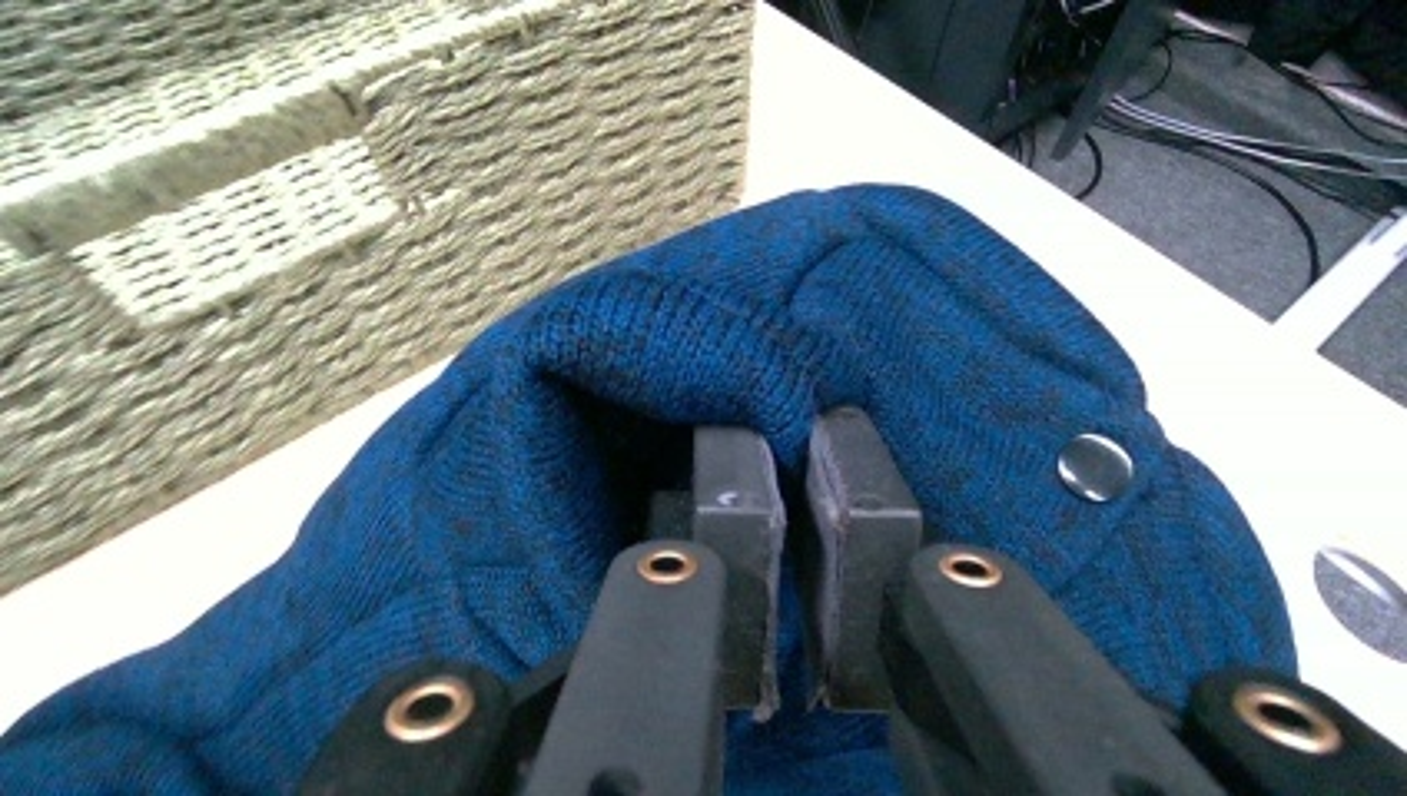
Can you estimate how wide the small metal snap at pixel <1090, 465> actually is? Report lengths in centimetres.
1.0 cm, roughly.

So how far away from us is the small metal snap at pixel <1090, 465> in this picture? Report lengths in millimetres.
The camera is 110 mm from the small metal snap at pixel <1090, 465>.

